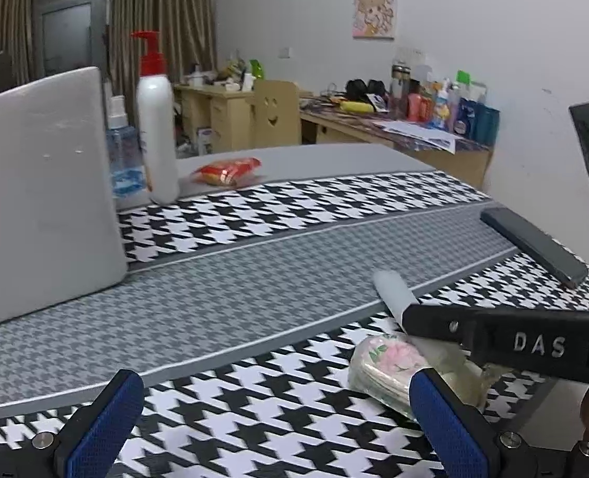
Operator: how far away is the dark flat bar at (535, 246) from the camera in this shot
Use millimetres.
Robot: ~307 mm
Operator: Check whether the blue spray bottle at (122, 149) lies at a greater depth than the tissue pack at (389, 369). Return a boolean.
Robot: true
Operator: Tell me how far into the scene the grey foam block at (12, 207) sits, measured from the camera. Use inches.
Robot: ~5.7 in
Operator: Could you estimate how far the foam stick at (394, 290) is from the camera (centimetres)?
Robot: ~22.0 cm
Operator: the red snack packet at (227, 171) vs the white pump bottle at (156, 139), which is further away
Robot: the red snack packet
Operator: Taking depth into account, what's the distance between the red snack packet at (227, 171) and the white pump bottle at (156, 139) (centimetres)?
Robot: ~10.3 cm
